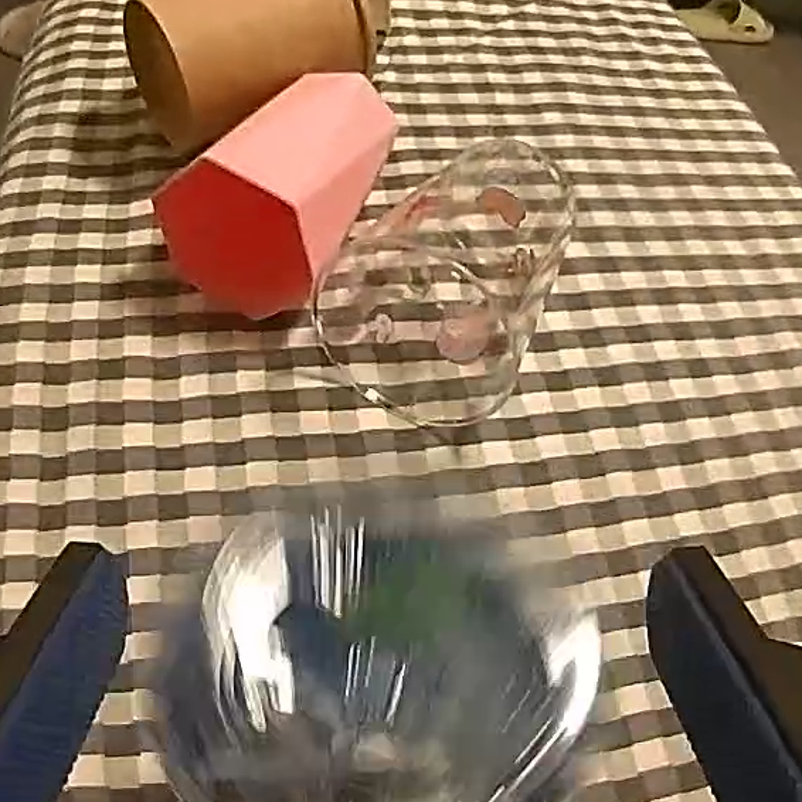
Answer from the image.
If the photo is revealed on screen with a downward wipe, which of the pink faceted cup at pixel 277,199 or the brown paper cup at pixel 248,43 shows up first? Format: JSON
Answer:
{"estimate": "the brown paper cup"}
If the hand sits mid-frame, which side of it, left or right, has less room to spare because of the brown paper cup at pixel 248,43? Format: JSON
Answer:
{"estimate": "left"}
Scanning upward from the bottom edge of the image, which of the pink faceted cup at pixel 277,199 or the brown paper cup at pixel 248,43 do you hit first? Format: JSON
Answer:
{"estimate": "the pink faceted cup"}
